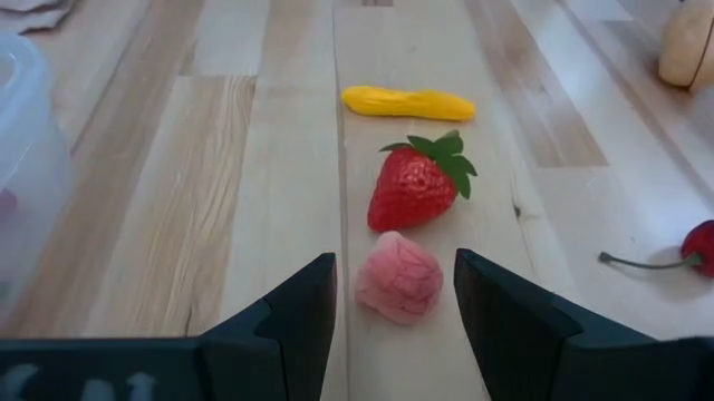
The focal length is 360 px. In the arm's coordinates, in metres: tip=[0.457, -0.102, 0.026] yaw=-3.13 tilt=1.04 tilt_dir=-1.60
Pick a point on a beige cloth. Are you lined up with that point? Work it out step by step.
Beige cloth: at (28, 20)
Going straight down, the gripper lands at: (391, 274)
Offset right in the image ≈ -0.211 m
Offset up in the image ≈ 0.168 m
Image right, in the arm's axes = (cos(yaw), sin(yaw)) = (cos(-3.13), sin(-3.13)) = (-1.000, -0.012)
Image up, in the arm's axes = (-sin(yaw), cos(yaw)) = (0.012, -1.000)
Move = offset right × image right + offset up × image up = -0.211 × (-1.000, -0.012) + 0.168 × (0.012, -1.000) = (0.213, -0.165) m
Goal = tip + move = (0.457, -0.102) + (0.213, -0.165) = (0.670, -0.267) m
Distance to move = √(0.213² + (-0.165)²) = 0.269 m
Lined up (within 0.02 m)? 0.269 ≥ 0.02, so no
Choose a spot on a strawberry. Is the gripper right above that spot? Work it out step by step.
Strawberry: at (422, 179)
Going straight down, the gripper lands at: (391, 274)
Offset right in the image ≈ 0.011 m
Offset up in the image ≈ 0.034 m
Image right, in the arm's axes = (cos(yaw), sin(yaw)) = (cos(-3.13), sin(-3.13)) = (-1.000, -0.012)
Image up, in the arm's axes = (-sin(yaw), cos(yaw)) = (0.012, -1.000)
Move = offset right × image right + offset up × image up = 0.011 × (-1.000, -0.012) + 0.034 × (0.012, -1.000) = (-0.011, -0.034) m
Goal = tip + move = (0.457, -0.102) + (-0.011, -0.034) = (0.446, -0.136) m
Distance to move = √((-0.011)² + (-0.034)²) = 0.036 m
Lined up (within 0.02 m)? 0.036 ≥ 0.02, so no
